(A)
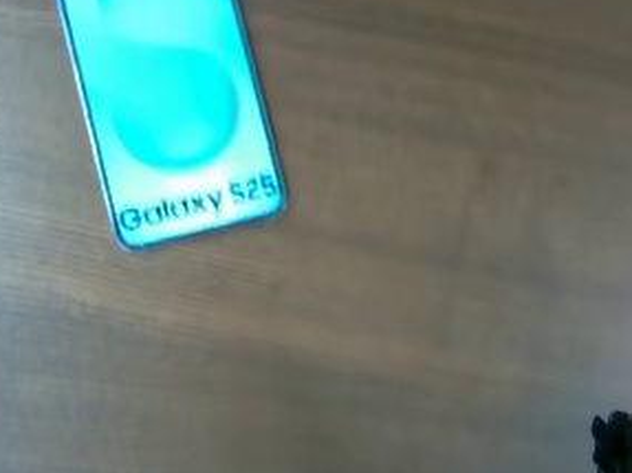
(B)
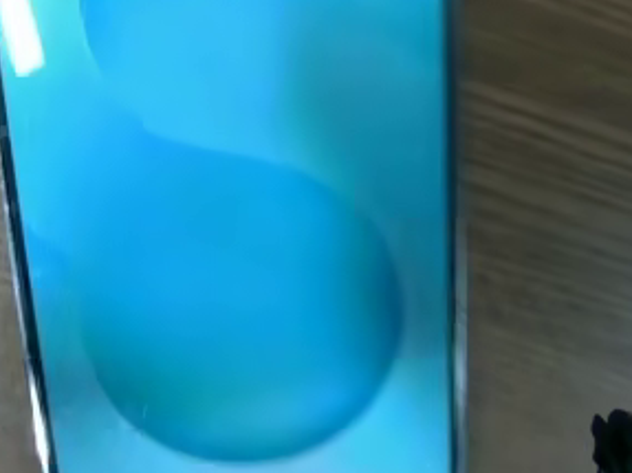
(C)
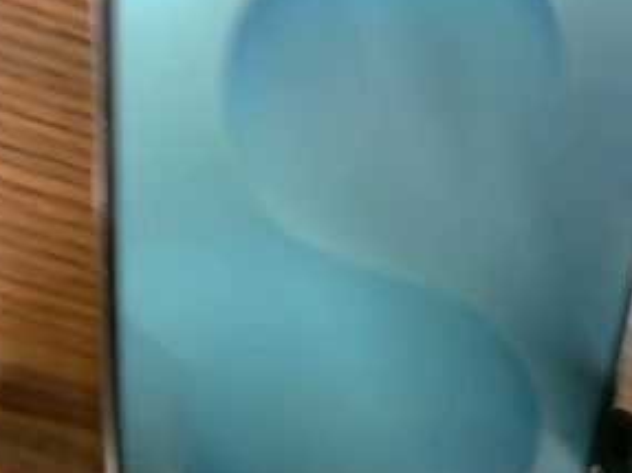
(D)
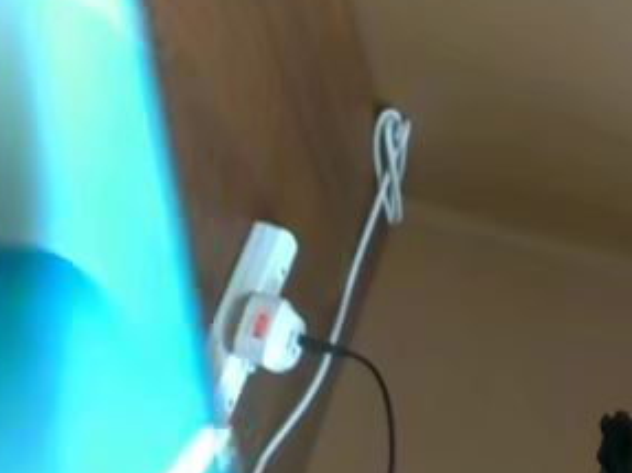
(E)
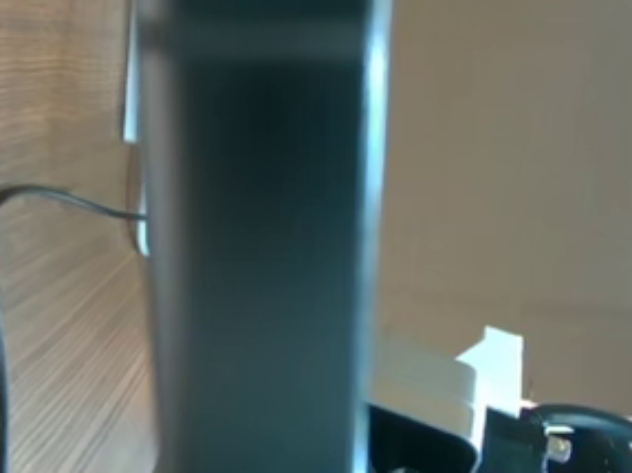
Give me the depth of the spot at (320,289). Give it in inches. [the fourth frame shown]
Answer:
29.1 inches
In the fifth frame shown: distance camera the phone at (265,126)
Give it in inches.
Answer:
1.9 inches
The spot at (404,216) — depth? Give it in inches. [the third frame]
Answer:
3.5 inches
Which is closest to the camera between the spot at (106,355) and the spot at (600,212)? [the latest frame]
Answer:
the spot at (106,355)
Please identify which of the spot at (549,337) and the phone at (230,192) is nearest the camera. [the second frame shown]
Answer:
the phone at (230,192)
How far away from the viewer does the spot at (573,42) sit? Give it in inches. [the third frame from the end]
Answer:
3.4 inches
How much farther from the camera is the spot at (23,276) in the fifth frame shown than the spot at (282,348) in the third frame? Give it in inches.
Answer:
10.2 inches
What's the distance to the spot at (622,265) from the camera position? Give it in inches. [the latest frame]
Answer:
35.9 inches
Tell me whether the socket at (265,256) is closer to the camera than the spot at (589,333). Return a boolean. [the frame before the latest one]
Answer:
true
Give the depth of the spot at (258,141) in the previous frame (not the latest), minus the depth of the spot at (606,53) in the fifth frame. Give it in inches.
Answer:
-12.1 inches
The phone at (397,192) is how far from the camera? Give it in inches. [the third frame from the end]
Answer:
3.5 inches
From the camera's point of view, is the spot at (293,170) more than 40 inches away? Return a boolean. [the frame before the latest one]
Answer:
false
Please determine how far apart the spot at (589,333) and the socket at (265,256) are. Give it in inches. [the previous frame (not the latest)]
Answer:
19.3 inches
